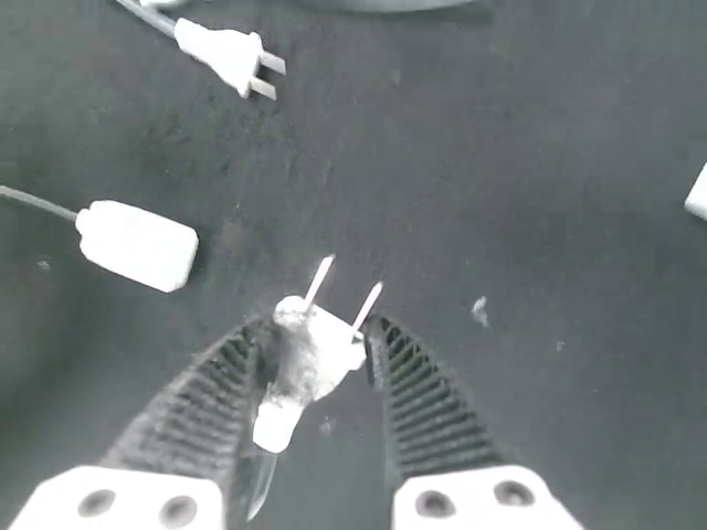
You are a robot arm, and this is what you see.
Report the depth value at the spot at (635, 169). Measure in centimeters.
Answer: roughly 26.3 centimeters
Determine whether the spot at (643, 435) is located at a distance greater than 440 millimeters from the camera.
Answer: no
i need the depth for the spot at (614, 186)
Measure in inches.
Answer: roughly 10.4 inches
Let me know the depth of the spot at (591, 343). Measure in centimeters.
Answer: roughly 27.4 centimeters
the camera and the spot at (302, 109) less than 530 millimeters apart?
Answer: yes
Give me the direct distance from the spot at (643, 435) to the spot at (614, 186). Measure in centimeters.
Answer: roughly 14.0 centimeters
